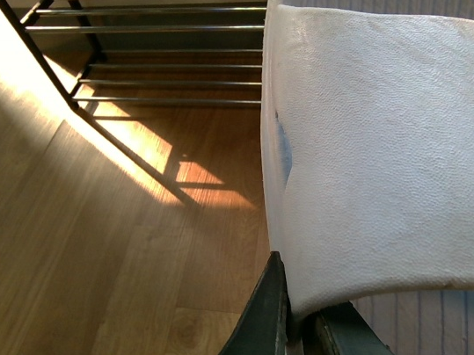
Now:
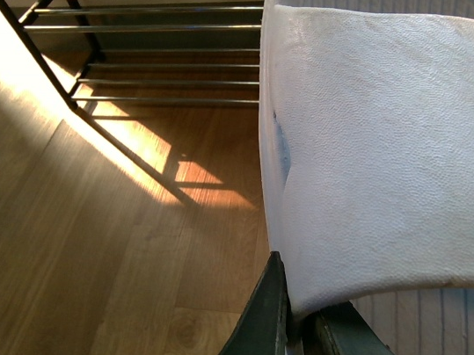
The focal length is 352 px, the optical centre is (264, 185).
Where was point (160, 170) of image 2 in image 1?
[161, 171]
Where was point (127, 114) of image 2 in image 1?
[128, 115]
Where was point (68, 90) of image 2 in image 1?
[69, 91]
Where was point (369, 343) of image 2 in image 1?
on the gripper
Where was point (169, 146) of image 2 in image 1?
[170, 146]
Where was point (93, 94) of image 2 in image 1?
[94, 94]
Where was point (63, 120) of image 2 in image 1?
[65, 121]
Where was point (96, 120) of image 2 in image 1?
[97, 121]
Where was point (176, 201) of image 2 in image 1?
[177, 201]
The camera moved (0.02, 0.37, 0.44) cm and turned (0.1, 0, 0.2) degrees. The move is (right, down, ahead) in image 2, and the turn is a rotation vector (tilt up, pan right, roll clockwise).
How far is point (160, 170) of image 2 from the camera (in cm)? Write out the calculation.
Same point in image 1: (161, 171)
Lens distortion: small
Without the rotation = (161, 171) rotated by (-0.1, 0, -0.2) degrees = (161, 172)
Shift in y = 172 − 170 = 2 px, too small to triangulate
Depth ≈ 69.4 cm
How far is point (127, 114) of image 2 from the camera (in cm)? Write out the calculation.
Same point in image 1: (128, 115)
Lens distortion: small
Without the rotation = (128, 115) rotated by (-0.1, 0, -0.2) degrees = (128, 116)
Shift in y = 116 − 114 = 2 px, too small to triangulate
Depth ≈ 79.6 cm
